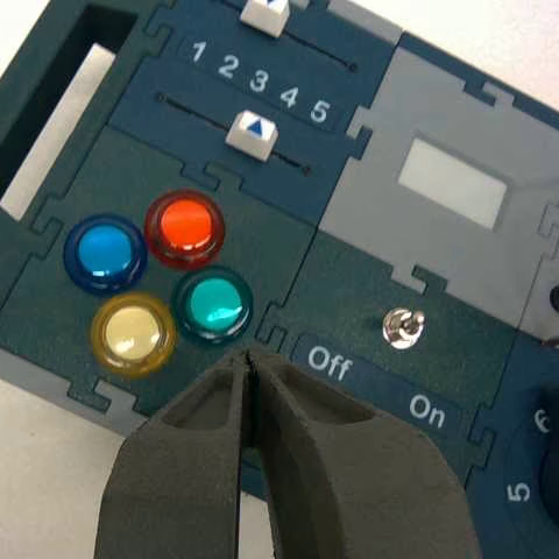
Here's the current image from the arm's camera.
### Compared to 2 centimetres, is the green button seen at column 213, row 303 wider? (yes/no)
yes

### Is the toggle switch seen at column 402, row 327's width under 2.9 centimetres? (yes/no)
yes

